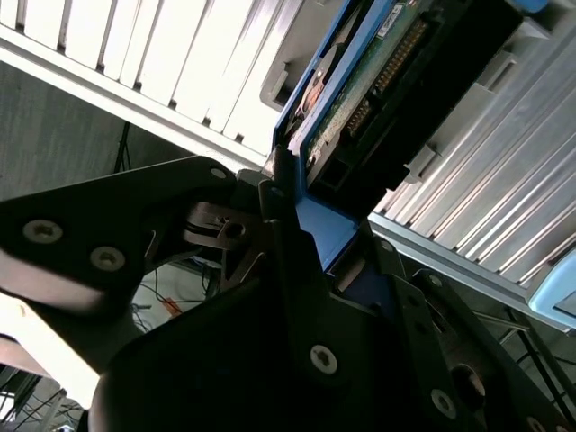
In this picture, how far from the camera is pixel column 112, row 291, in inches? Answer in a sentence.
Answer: The camera is separated from pixel column 112, row 291 by 2.6 inches.
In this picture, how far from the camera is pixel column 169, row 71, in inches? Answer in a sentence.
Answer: The camera is separated from pixel column 169, row 71 by 14.3 inches.
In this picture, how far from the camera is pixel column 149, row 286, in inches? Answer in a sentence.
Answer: The camera is separated from pixel column 149, row 286 by 56.2 inches.
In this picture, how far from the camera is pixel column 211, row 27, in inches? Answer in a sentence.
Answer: The camera is separated from pixel column 211, row 27 by 13.4 inches.
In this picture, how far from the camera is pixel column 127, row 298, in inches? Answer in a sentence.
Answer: The camera is separated from pixel column 127, row 298 by 2.7 inches.
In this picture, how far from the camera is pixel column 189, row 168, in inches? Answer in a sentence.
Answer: The camera is separated from pixel column 189, row 168 by 4.1 inches.
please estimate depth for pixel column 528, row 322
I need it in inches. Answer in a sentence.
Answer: Pixel column 528, row 322 has a depth from the camera of 58.1 inches.
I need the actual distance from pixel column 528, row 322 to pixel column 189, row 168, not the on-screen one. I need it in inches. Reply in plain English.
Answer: Straight-line distance, pixel column 528, row 322 to pixel column 189, row 168: 70.2 inches.
